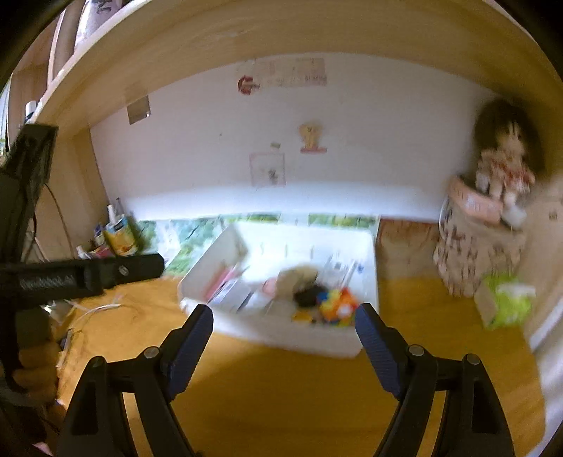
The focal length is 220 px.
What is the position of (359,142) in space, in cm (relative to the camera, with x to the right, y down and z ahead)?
(13.8, -19.7, 35.5)

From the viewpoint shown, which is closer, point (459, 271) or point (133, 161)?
point (459, 271)

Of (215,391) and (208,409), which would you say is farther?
(215,391)

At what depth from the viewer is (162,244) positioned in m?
0.59

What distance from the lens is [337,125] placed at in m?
0.34

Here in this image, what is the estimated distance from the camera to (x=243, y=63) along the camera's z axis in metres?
0.29

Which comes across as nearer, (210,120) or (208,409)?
(208,409)

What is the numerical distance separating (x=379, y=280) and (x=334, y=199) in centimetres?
19.3

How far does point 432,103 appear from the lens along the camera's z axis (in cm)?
27.0

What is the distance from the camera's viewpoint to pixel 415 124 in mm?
305

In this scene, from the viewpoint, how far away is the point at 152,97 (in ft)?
1.10

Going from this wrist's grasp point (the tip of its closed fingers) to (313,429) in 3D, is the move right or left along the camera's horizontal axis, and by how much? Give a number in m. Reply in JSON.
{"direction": "right", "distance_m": 0.036}

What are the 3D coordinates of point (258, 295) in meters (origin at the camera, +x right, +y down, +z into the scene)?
(-0.050, 0.087, 0.393)

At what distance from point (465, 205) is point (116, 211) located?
0.89 metres

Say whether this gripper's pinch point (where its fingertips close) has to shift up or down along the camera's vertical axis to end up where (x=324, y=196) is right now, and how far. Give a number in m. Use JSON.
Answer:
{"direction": "up", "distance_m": 0.143}

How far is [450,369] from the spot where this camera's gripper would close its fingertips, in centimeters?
9.7

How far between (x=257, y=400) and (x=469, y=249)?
43.9 centimetres

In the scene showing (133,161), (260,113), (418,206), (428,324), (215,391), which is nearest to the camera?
(215,391)

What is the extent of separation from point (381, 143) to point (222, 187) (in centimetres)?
34.3

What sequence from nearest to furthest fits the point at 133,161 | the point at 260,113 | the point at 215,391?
the point at 215,391, the point at 260,113, the point at 133,161

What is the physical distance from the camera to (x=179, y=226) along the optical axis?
0.54 metres

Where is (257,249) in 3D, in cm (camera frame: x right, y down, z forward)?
(-6.6, 0.2, 51.7)

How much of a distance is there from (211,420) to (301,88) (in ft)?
1.82

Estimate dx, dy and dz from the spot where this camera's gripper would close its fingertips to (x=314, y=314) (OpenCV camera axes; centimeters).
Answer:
(5.0, 7.7, 23.3)

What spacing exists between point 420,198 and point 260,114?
0.37 m

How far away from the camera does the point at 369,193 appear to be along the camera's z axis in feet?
1.34

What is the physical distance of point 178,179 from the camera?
1.497 ft
